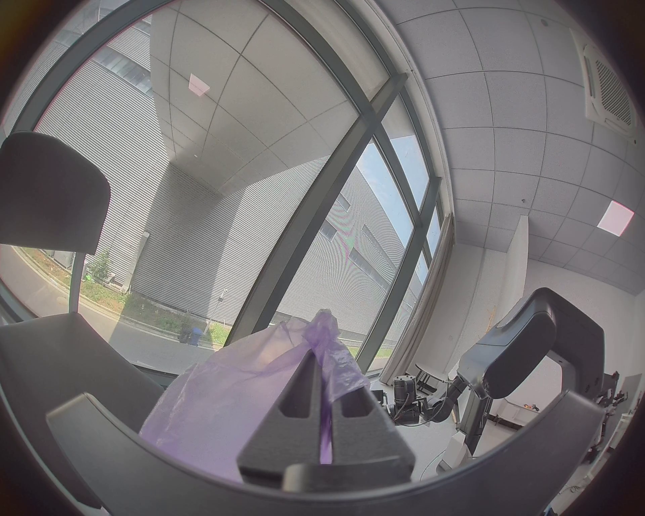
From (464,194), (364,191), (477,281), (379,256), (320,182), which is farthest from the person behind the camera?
(477,281)

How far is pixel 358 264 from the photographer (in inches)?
53.41

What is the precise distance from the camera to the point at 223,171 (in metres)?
0.622

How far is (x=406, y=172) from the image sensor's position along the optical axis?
5.193 ft

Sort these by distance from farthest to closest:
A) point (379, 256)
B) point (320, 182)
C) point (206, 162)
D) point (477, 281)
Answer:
1. point (477, 281)
2. point (379, 256)
3. point (320, 182)
4. point (206, 162)

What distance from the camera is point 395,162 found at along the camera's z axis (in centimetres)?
134.7

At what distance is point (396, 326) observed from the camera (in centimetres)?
223.3

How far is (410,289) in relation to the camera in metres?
2.261

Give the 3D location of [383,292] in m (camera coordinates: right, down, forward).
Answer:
(0.658, 0.354, 1.765)

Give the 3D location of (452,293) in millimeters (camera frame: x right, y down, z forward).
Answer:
(2536, 674, 2856)

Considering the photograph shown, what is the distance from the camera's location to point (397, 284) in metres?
1.868

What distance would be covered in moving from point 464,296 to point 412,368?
168.5 centimetres

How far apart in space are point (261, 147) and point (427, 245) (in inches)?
99.31

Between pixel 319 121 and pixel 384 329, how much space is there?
1907 mm

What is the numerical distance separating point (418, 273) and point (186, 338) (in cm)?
267.4

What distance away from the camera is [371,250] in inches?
56.45

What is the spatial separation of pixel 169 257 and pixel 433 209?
2579 mm

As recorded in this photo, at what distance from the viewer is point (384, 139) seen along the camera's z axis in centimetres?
118.2

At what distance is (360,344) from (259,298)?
137.9 cm

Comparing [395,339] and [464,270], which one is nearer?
[395,339]

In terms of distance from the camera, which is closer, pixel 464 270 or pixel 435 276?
pixel 435 276

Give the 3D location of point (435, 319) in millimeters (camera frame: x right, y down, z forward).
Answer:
(2167, 1153, 2848)
